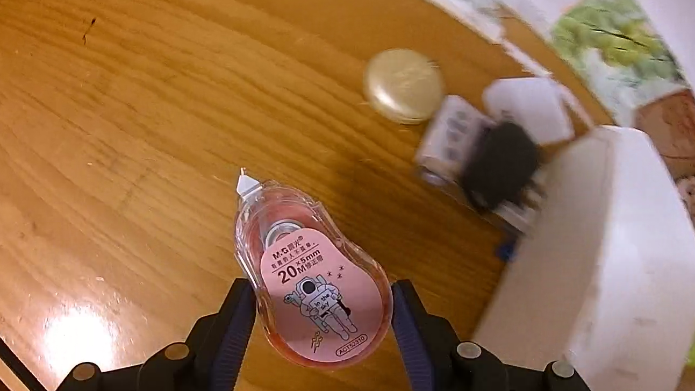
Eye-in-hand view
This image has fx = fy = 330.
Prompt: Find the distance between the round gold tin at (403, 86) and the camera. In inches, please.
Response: 8.2

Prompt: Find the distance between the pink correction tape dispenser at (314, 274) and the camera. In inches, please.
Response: 4.2

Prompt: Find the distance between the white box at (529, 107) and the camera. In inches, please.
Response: 8.0

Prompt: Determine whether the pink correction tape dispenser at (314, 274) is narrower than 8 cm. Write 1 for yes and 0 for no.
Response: 1

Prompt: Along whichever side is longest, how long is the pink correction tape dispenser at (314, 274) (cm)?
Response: 6.9

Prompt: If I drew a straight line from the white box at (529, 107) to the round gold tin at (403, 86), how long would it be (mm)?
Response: 101

